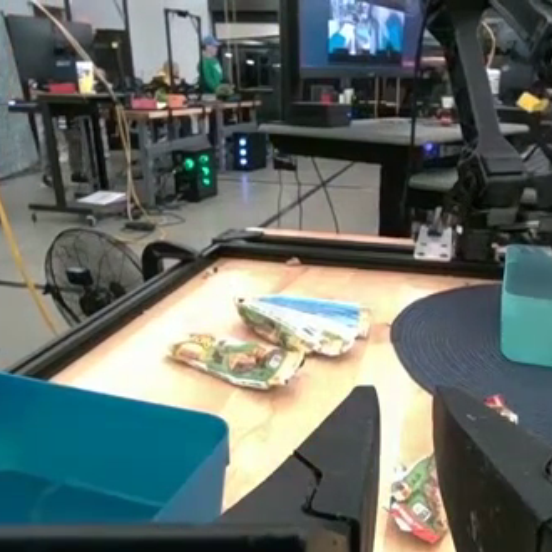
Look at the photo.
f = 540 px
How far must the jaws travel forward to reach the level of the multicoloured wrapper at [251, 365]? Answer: Approximately 12.7in.
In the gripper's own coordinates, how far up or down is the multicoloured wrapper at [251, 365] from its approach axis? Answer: Down by 5.9in.
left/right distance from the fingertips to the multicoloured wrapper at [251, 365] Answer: Left by 3.8in.
